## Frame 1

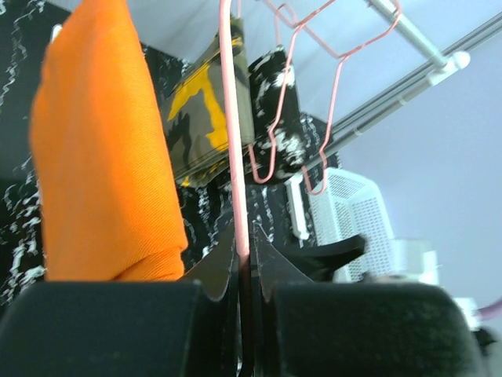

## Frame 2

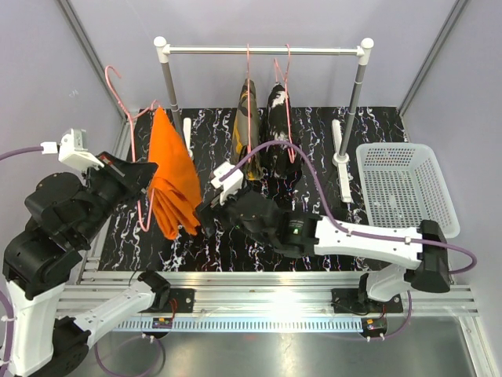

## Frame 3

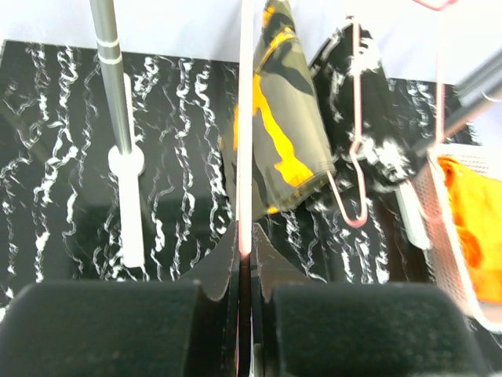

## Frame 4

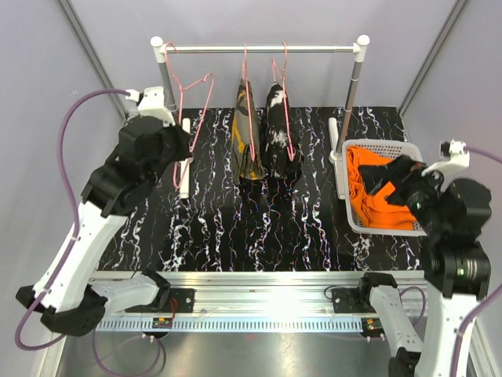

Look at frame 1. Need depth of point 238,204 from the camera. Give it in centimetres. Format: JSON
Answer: {"estimate_cm": 10.3}
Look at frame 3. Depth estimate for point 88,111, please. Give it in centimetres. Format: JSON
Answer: {"estimate_cm": 57.4}
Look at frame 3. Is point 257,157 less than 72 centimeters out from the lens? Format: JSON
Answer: {"estimate": true}
